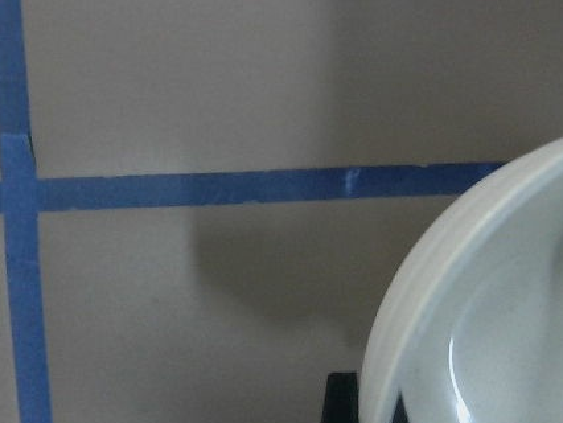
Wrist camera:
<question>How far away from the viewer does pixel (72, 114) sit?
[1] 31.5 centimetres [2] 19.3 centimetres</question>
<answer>[2]</answer>
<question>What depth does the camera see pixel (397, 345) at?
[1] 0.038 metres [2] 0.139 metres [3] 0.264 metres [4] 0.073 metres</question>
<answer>[2]</answer>
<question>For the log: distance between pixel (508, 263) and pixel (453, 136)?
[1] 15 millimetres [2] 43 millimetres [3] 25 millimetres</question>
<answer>[2]</answer>
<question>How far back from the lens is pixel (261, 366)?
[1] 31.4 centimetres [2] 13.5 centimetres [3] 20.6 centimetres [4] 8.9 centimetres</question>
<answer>[3]</answer>
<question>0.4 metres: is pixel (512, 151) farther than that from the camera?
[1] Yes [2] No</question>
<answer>[2]</answer>
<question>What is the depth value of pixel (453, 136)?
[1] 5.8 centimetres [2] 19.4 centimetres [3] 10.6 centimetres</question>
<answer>[2]</answer>
